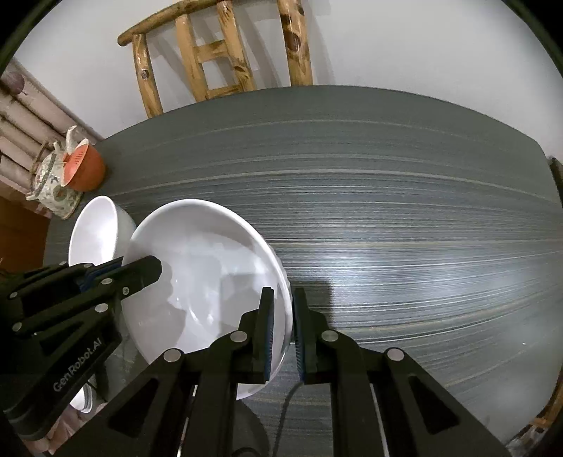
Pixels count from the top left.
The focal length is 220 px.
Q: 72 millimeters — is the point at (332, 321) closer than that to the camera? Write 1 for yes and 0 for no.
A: 0
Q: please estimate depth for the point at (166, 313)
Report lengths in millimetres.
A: 139 millimeters
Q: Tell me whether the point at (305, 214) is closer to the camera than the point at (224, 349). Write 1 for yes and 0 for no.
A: 0
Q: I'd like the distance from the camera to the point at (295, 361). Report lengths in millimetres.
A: 169 millimeters
